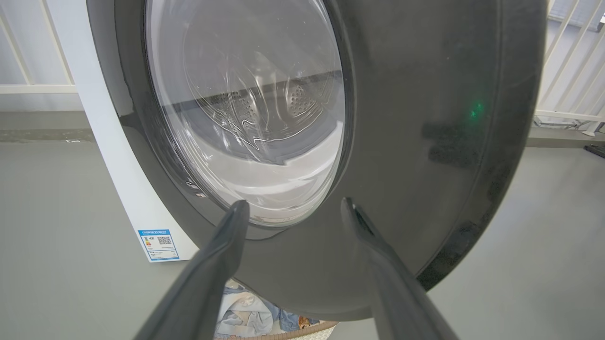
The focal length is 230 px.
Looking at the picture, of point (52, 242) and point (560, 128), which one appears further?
point (560, 128)

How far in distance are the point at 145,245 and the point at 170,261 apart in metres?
0.091

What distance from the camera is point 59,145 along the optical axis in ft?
3.353

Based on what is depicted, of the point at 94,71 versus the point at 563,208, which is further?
the point at 563,208

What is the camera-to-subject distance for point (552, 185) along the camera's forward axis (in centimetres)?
103.4

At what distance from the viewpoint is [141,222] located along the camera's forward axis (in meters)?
0.475

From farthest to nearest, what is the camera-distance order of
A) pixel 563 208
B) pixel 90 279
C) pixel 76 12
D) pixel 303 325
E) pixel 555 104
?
pixel 555 104, pixel 563 208, pixel 90 279, pixel 303 325, pixel 76 12

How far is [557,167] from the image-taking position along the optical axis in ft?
3.916

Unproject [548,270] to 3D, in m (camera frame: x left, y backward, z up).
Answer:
(-0.702, -0.629, -0.295)

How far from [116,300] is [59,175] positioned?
67.6 cm

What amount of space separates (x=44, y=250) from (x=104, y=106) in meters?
0.516

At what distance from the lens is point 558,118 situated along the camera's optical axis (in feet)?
4.715

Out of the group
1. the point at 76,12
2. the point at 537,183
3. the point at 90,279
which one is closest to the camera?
the point at 76,12

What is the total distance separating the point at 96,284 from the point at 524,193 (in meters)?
1.493

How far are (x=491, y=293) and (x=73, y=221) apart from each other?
1159 mm

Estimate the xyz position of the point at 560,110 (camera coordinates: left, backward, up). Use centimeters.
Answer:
(-168.2, -142.6, 37.0)

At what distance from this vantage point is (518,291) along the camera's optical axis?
0.572 m

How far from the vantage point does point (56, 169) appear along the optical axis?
2.830ft

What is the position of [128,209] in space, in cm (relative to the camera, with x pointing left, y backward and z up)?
(34.5, -45.4, -8.4)

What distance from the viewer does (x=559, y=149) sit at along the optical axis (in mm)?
1408

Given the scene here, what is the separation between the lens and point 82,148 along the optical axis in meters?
1.012

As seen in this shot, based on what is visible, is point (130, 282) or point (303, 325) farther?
point (130, 282)

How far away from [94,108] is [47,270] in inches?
18.60
